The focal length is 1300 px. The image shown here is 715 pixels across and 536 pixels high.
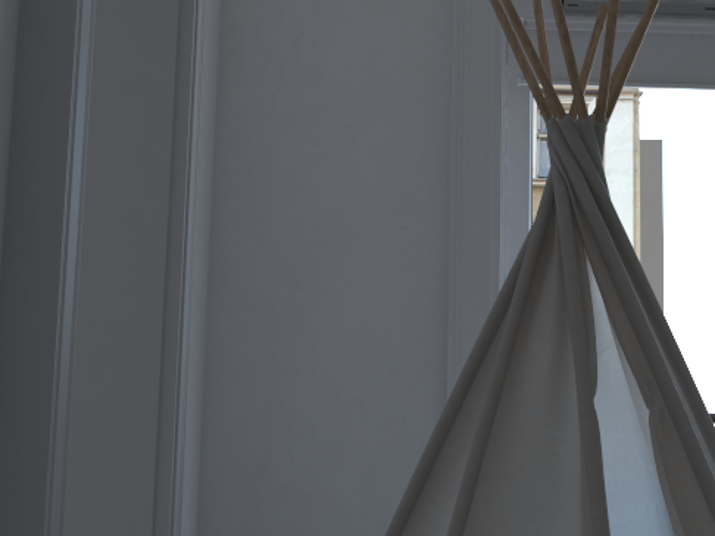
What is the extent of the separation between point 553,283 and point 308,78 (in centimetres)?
97

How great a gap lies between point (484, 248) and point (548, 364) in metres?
0.75

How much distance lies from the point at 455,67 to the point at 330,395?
0.75 m

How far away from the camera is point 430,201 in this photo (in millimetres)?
2793

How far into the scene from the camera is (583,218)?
2085 mm

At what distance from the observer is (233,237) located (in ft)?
9.11

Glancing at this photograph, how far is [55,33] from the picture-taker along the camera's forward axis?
1.12 m

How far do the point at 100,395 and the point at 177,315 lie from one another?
161 millimetres

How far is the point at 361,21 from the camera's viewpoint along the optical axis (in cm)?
284

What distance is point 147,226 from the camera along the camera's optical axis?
6.41 ft

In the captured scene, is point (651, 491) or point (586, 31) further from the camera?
point (586, 31)

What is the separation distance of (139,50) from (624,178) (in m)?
1.34

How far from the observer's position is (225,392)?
274cm

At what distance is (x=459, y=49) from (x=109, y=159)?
3.50 ft

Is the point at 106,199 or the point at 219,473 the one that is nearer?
the point at 106,199

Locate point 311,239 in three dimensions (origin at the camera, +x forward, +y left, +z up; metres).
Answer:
(2.78, 0.10, 0.06)

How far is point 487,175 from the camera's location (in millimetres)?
2764

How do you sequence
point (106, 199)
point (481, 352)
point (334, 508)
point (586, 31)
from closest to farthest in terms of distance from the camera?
point (106, 199), point (481, 352), point (334, 508), point (586, 31)

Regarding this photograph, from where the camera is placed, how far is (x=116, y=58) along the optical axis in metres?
1.98

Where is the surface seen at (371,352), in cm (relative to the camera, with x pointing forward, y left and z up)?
(275, -3, -18)

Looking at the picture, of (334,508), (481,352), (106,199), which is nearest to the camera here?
(106,199)

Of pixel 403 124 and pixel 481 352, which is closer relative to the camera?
pixel 481 352

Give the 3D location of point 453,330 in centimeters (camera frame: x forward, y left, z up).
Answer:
(272, -20, -13)
